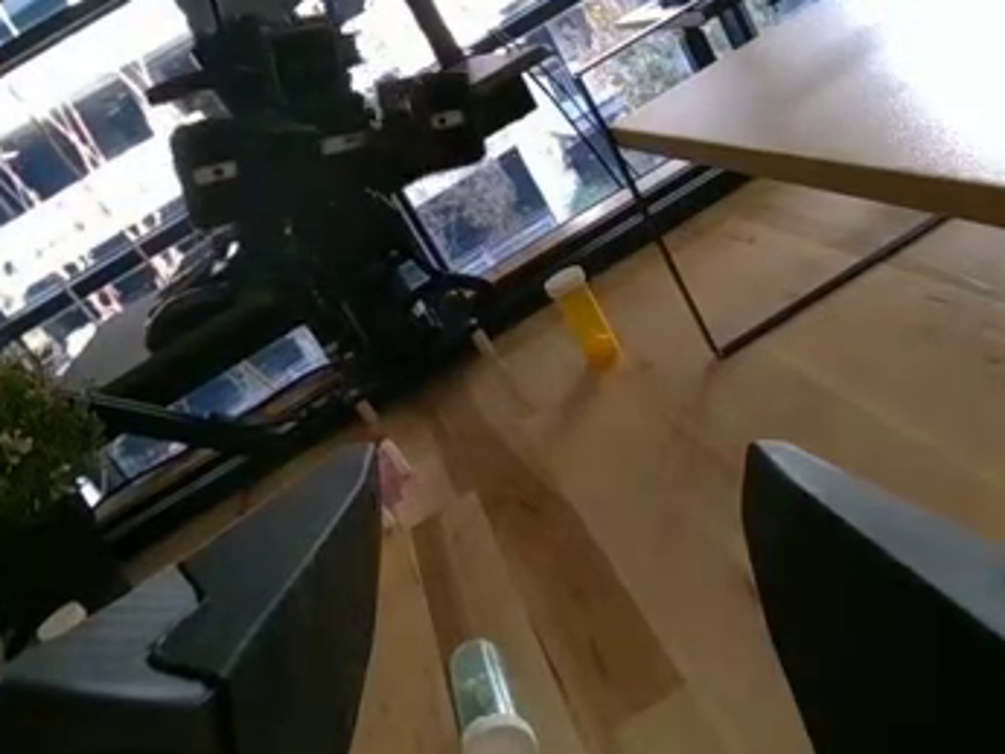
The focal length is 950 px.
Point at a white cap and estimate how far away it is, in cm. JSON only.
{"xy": [499, 737], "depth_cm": 33.3}
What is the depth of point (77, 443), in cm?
63.5
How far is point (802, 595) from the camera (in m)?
0.09
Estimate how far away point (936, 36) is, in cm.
34.0
